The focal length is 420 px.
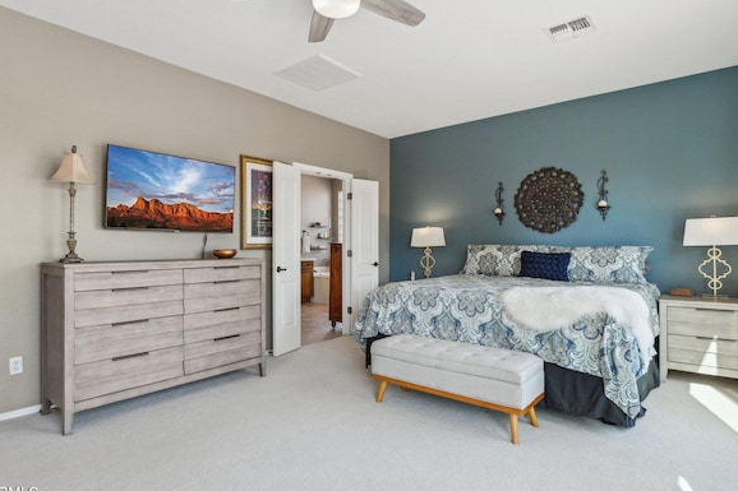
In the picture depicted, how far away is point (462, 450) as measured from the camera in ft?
7.91

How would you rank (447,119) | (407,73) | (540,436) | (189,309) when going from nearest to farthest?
(540,436), (189,309), (407,73), (447,119)

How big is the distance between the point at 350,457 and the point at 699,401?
8.78ft

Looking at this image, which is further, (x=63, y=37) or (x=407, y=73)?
(x=407, y=73)

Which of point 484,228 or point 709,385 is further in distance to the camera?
point 484,228

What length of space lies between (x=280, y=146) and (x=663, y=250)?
4.06 metres

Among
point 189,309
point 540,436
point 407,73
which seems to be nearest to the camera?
point 540,436

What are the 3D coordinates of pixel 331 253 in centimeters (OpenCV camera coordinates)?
(-54, 11, 594)

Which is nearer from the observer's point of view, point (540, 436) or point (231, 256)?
point (540, 436)

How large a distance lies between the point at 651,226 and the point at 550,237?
966mm

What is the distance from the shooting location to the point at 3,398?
9.00 feet

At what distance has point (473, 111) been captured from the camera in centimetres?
515

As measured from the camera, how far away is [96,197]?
10.5 ft

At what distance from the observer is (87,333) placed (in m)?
2.64

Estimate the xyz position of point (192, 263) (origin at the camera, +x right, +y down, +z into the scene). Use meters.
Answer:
(-1.37, 0.14, 3.21)

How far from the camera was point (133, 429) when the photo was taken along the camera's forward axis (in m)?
2.64

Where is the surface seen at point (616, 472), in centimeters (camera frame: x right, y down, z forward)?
(125, 116, 219)

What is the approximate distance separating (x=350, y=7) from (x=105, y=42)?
2.25 metres

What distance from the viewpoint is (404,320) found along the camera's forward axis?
3563mm

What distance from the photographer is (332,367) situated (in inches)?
158

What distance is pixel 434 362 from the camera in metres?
2.85

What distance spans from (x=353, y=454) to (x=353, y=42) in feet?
9.63

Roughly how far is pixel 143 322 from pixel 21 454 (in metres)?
0.96
